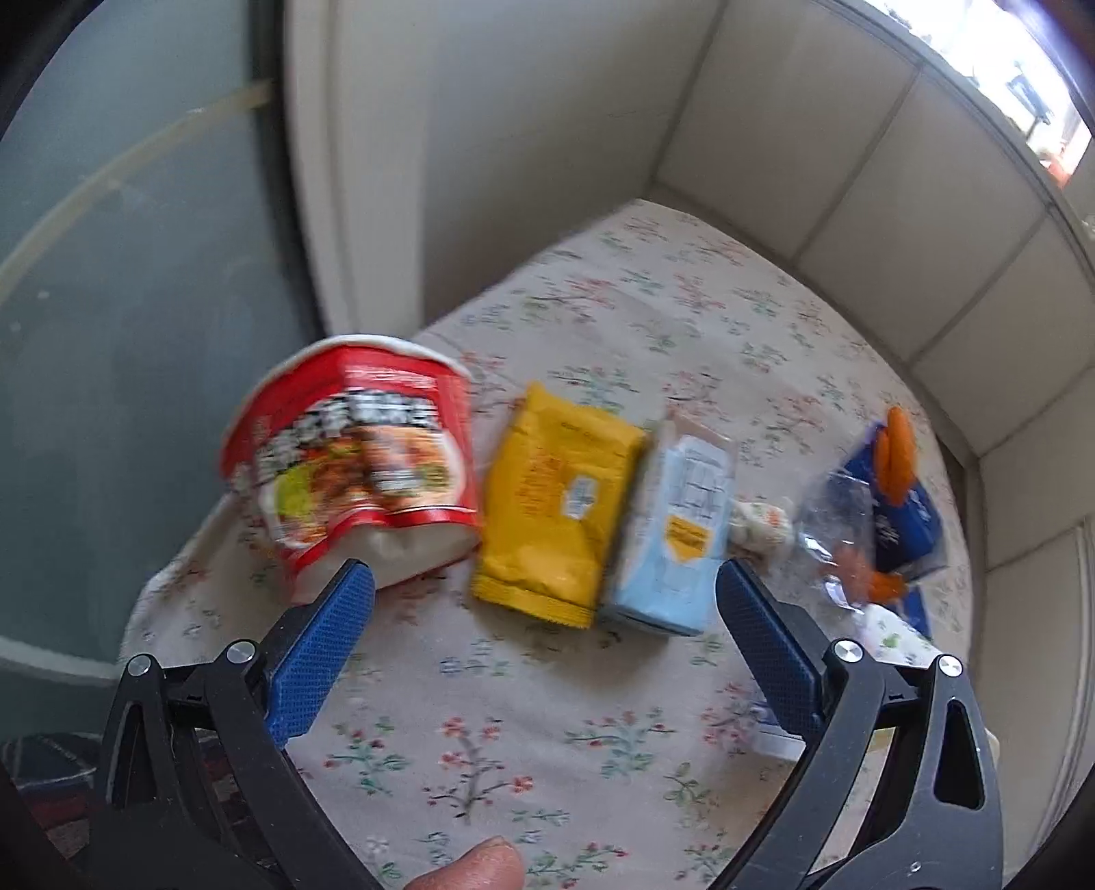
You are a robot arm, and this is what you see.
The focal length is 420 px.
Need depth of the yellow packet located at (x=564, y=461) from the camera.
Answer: Somewhere near 0.232 meters.
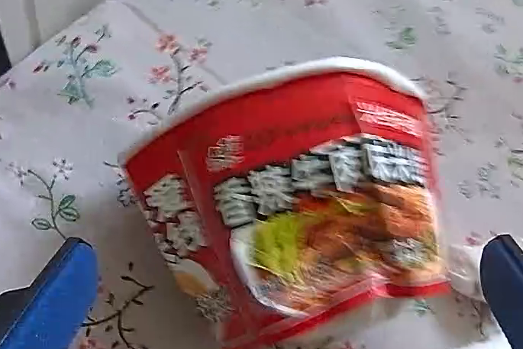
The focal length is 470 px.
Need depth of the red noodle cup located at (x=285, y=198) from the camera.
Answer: Somewhere near 0.145 meters.
